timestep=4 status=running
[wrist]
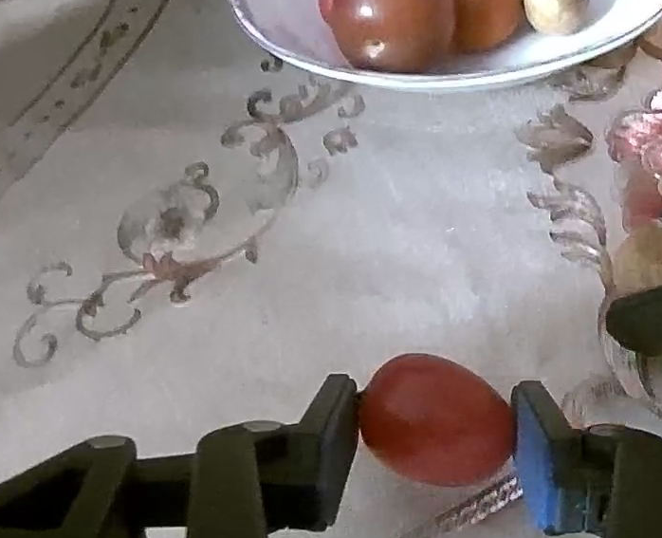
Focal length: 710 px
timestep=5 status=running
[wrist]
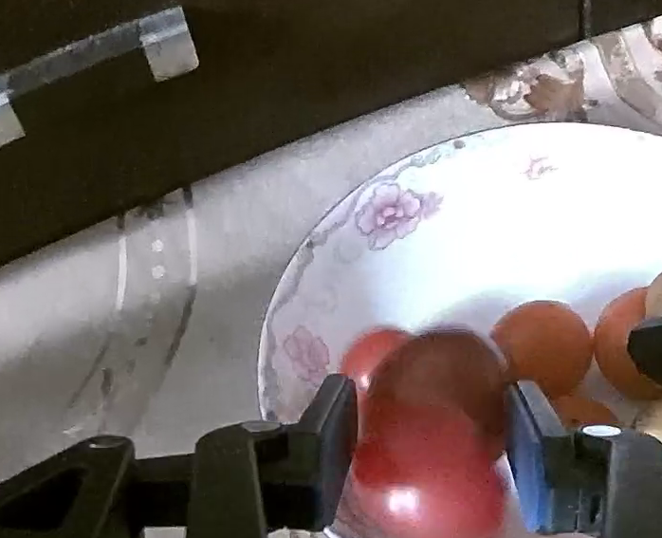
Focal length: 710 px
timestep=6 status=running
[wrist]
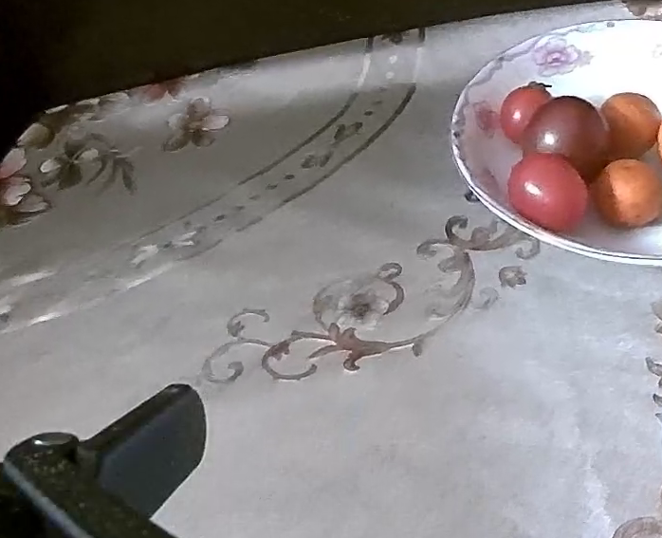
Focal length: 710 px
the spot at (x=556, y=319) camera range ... 27 cm
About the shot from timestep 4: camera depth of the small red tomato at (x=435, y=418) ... 14 cm
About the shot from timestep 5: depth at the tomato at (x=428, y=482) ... 14 cm
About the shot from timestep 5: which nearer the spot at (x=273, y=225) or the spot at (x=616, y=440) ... the spot at (x=616, y=440)
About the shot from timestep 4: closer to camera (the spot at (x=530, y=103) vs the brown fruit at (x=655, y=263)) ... the brown fruit at (x=655, y=263)
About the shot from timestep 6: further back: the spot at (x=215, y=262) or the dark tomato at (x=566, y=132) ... the spot at (x=215, y=262)
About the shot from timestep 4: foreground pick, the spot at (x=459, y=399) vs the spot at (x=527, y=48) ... the spot at (x=459, y=399)
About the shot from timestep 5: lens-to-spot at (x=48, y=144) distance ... 27 cm
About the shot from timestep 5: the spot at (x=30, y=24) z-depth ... 24 cm
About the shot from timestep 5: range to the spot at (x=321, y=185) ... 30 cm
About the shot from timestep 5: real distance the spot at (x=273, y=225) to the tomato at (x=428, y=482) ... 16 cm
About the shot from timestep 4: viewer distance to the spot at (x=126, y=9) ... 32 cm
